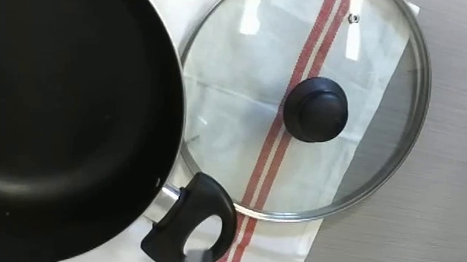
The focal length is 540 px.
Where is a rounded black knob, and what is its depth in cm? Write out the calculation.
Position in the image: (315, 102)
Edge pixels: (283, 109), (347, 109)
Span in pixels = 347 - 283 = 64 px
Real span: about 5.6 cm
Distance = focal length * real span / span in pixels = 540 * 5.6 / 64 = 47.2 cm
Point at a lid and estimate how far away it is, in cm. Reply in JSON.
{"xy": [305, 58], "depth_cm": 49.2}
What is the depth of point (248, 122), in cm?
50.7
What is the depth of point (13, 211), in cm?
46.8
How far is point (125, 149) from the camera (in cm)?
48.4
